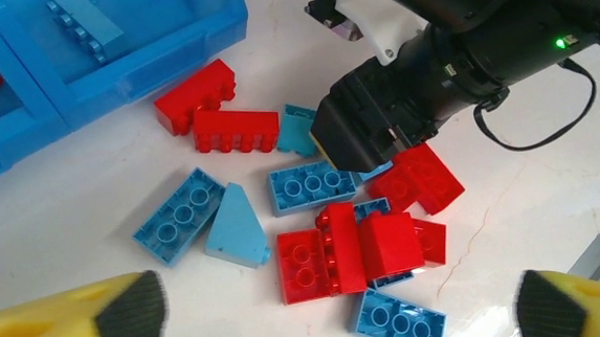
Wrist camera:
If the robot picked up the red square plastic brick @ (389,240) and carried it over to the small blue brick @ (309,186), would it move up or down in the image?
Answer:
up
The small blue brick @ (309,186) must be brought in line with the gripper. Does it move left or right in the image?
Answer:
right
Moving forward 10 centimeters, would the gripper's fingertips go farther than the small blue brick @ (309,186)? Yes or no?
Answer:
no
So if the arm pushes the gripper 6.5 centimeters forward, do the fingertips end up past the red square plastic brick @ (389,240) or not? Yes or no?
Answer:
no
